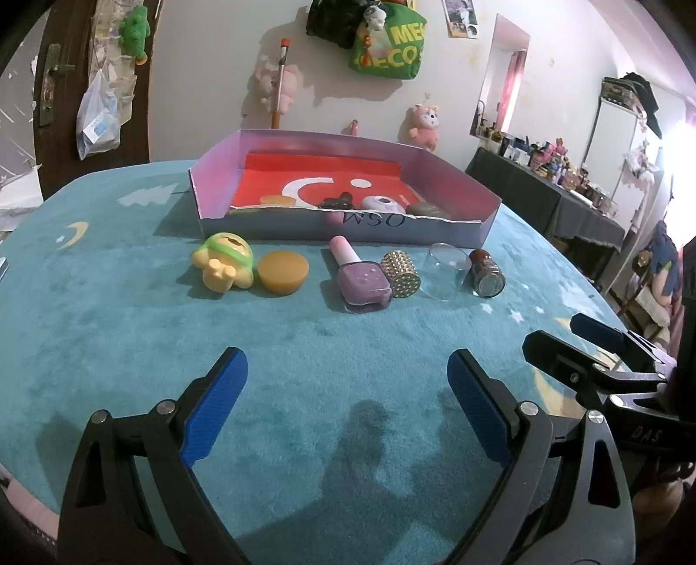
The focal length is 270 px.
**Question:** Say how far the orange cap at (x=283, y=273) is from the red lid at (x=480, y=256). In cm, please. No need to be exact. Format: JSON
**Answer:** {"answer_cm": 19}

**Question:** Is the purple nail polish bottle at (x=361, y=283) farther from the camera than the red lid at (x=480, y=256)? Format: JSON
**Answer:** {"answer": false}

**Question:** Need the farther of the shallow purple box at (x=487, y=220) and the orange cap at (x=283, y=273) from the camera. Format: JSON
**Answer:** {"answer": "shallow purple box"}

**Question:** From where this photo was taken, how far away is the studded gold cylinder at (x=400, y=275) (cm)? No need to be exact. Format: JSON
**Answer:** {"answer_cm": 20}

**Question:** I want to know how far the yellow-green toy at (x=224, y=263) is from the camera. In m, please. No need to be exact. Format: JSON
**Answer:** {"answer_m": 0.17}

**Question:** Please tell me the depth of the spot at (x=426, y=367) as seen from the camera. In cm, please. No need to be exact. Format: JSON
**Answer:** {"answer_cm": 16}

